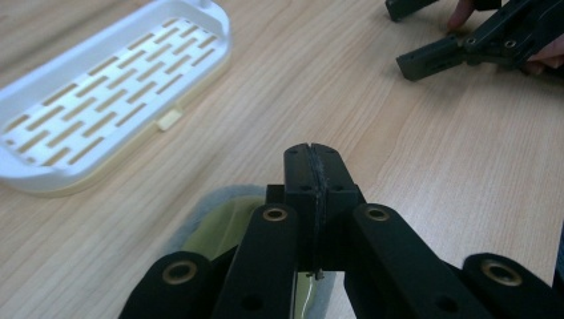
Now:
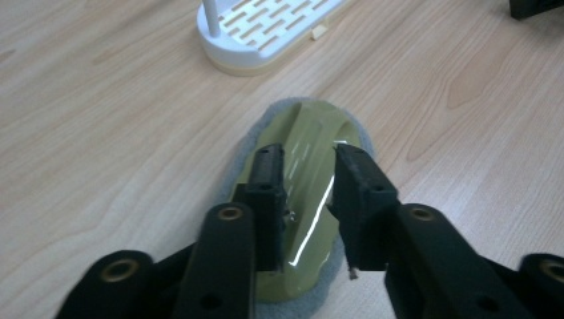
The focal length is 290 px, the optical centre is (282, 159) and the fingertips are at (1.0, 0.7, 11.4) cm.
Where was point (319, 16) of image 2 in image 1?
[165, 102]
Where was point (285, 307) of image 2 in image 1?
out of view
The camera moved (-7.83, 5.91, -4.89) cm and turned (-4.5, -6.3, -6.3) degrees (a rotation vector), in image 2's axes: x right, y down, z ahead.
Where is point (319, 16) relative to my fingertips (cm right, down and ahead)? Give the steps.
Match in image 1: (165, 102)
Lens distortion: small
Without the rotation = (165, 102) rotated by (4.5, 6.3, 6.3) degrees = (207, 70)
Disparity in x = 207 − 319 = -112 px
Pixels from centre = 207 − 282 = -75 px
Depth = (focal length × move right − pixels from centre × move ahead) / disparity = (290 × (-7.83) − (-75) × (-4.89)) / (-112) = (-2270.7 − 366.75) / (-112) = -2637.45 / (-112) = 23.5 cm
Right of the camera ≈ 3.1 cm
Down from the camera ≈ -11.8 cm
Offset = (right, down, depth) − fingertips = (3.1, -11.8, 23.5) − (1.0, 0.7, 11.4) = (2.1, -12.5, 12.1) cm
Would closing now pinch that exact spot? no
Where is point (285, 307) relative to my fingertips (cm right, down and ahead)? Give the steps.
Match in image 1: out of view, so can't triangulate
Depth by eye ≈ 14.1 cm
Right of the camera = (x − centre x) × depth / focal length = (285 − 282) × 14.1 / 290 = 0.1 cm
Down from the camera = (y − centre y) × depth / focal length = (307 − 159) × 14.1 / 290 = 7.2 cm
Offset = (right, down, depth) − fingertips = (0.1, 7.2, 14.1) − (1.0, 0.7, 11.4) = (-0.9, 6.5, 2.7) cm
Would closing now pinch that exact spot? no
